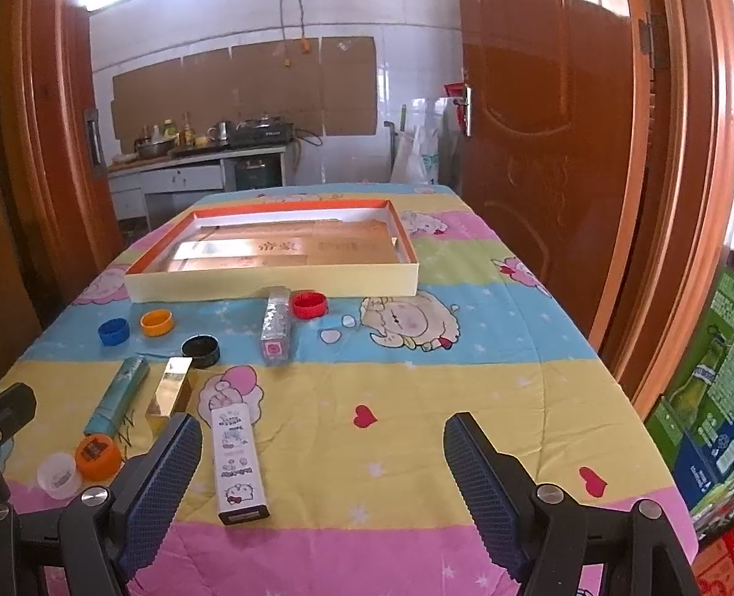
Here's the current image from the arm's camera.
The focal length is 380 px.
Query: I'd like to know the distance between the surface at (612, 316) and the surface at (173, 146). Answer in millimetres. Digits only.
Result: 2214
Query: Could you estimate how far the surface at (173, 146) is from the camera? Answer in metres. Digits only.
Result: 1.861
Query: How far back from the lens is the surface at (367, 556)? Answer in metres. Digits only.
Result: 0.143
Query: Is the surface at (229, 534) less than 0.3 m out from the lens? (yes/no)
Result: Yes.
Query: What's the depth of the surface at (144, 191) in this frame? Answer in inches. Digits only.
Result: 70.5
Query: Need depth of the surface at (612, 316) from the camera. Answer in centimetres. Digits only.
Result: 61.3
